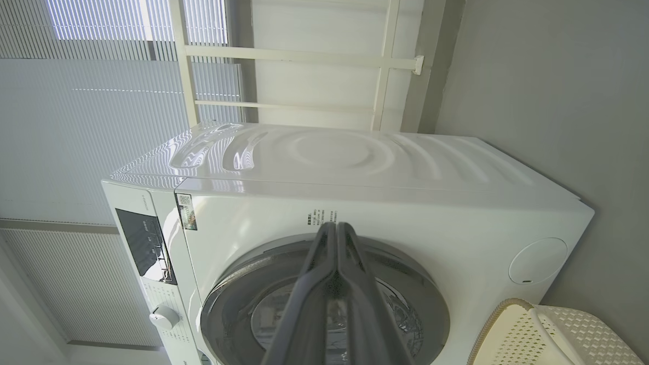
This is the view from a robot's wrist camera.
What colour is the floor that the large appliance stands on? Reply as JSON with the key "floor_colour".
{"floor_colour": "grey"}

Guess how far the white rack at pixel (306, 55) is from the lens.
Roughly 99.1 centimetres

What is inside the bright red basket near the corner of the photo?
The basket isn't red; it is a cream or beige colour, and its contents can't be made out.

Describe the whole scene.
A white front-loading washing machine with a dark round door appears turned on its side because the camera is rotated. A pale metal frame stands behind it, and part of a perforated basket shows near a lower corner. Dark gripper fingers reach in from the bottom edge in front of the door.

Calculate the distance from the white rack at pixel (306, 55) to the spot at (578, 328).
Roughly 101.3 centimetres

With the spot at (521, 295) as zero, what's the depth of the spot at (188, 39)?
Roughly 57.0 centimetres

